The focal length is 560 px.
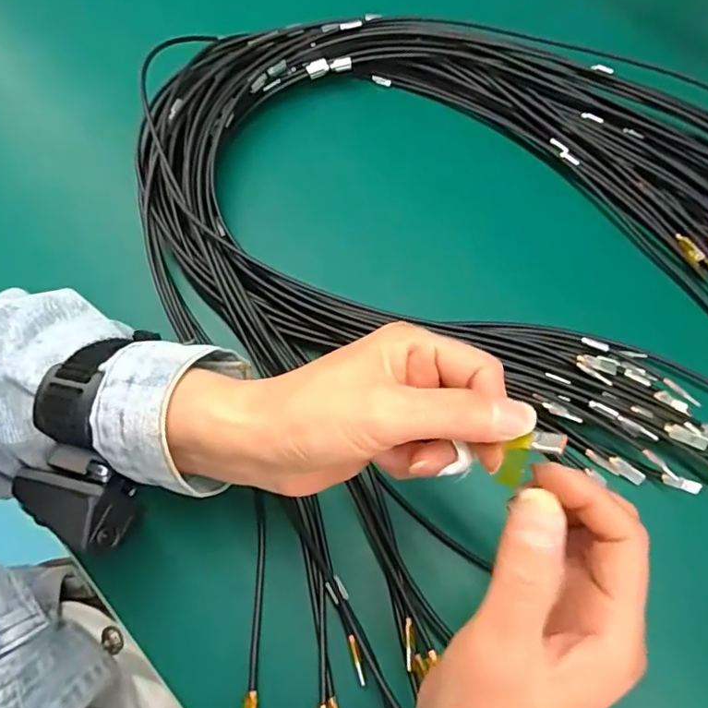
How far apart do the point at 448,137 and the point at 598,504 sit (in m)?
0.35

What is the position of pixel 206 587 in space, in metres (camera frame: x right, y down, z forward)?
(-0.089, 0.141, 0.350)

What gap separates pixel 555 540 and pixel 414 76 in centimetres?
41.1

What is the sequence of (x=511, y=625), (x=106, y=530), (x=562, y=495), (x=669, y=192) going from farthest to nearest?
(x=669, y=192)
(x=106, y=530)
(x=562, y=495)
(x=511, y=625)

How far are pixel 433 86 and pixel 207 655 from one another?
446 mm

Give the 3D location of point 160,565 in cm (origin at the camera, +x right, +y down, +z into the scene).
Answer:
(-11.5, 12.5, 34.4)

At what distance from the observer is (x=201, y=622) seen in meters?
0.34

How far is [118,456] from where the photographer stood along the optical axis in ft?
0.84

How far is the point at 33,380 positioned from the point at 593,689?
26.7 centimetres

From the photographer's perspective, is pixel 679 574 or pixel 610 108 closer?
pixel 679 574

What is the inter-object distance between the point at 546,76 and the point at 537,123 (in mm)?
37

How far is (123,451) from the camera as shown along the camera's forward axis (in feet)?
0.83

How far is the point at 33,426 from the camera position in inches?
10.97

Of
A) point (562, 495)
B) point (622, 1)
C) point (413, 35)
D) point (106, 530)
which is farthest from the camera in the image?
point (622, 1)

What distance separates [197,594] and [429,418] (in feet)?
0.74

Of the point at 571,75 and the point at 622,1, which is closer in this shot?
the point at 571,75

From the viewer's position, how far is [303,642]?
1.089ft

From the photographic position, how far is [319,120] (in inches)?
18.32

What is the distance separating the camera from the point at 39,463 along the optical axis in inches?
11.49

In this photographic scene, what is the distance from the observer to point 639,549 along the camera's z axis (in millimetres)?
191

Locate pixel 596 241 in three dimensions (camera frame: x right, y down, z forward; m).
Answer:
(0.191, -0.089, 0.422)

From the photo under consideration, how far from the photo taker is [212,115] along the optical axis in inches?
16.73

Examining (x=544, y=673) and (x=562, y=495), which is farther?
(x=562, y=495)
